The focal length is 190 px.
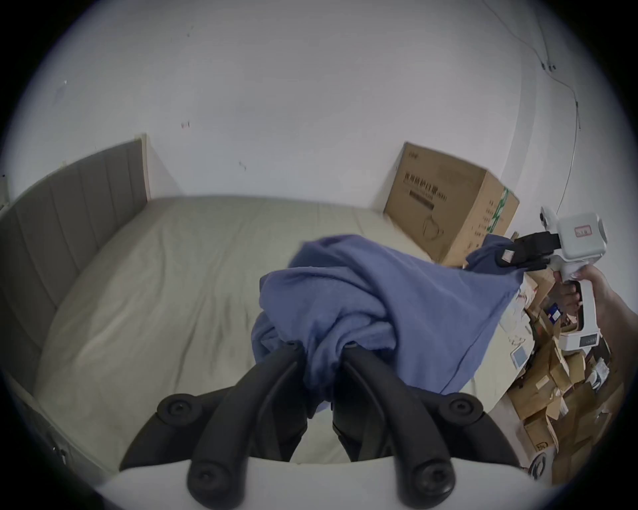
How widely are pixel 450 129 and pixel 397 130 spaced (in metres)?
0.480

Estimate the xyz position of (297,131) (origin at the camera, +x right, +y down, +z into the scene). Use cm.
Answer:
(-11.0, -64.4, 83.8)

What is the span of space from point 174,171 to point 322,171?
84.3cm

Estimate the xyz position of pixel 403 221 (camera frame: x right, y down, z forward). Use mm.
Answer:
(504, -204, 1055)

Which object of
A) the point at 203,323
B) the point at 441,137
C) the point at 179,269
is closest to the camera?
the point at 203,323

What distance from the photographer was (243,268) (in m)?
0.512

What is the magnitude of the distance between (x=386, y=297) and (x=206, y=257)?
0.559 metres

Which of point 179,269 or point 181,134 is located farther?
point 181,134

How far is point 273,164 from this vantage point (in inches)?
36.11

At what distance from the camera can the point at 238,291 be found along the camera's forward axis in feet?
1.449

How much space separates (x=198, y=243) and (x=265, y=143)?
0.621m

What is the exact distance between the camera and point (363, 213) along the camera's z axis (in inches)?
43.01

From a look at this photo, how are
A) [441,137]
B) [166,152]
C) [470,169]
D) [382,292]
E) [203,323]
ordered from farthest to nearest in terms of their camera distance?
1. [441,137]
2. [166,152]
3. [470,169]
4. [203,323]
5. [382,292]

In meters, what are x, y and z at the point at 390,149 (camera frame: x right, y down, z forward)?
(0.435, -0.654, 0.989)

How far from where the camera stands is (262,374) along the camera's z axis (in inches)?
2.58

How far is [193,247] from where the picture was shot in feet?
1.750

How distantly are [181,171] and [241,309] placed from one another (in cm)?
90.5

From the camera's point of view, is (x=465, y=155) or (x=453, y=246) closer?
(x=453, y=246)

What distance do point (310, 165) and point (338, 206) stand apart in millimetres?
290

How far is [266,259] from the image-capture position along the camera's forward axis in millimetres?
567

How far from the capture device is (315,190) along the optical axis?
106.3cm

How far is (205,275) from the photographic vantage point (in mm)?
453

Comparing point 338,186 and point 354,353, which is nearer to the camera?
point 354,353
